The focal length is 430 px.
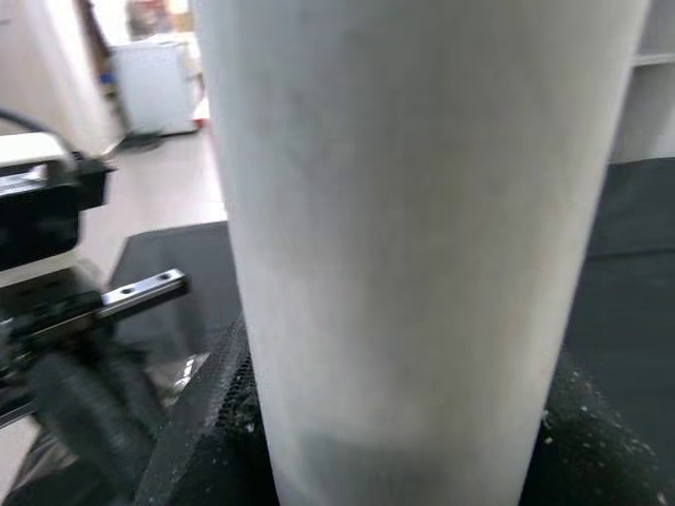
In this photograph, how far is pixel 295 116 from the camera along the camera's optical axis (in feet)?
0.144

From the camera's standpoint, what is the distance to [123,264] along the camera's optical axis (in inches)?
18.12

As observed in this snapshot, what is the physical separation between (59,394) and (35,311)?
3.4 centimetres

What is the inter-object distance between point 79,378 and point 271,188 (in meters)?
0.164

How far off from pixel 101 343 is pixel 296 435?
0.160 metres

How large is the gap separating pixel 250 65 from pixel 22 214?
15.1 cm

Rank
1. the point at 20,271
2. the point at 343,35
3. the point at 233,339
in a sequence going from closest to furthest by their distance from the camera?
the point at 343,35
the point at 233,339
the point at 20,271

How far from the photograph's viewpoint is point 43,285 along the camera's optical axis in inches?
6.97

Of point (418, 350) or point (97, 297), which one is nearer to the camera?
point (418, 350)

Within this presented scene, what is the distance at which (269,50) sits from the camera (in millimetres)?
42

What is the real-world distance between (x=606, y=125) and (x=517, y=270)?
1.9 cm

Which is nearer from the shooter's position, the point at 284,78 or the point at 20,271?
the point at 284,78

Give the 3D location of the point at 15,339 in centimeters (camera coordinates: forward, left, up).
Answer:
(16.8, 12.8, -3.6)

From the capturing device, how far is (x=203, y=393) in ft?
0.211

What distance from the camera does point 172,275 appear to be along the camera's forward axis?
0.217 m

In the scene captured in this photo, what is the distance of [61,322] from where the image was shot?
0.173 meters

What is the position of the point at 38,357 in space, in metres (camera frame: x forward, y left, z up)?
(0.172, 0.121, -0.044)

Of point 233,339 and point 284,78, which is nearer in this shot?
point 284,78

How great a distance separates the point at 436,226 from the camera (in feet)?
0.151

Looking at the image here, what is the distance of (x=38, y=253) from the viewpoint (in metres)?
0.169

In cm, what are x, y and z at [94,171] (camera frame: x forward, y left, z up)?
(16.5, 9.5, 3.0)

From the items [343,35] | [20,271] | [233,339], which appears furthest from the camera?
[20,271]

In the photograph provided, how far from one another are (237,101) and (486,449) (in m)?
0.053
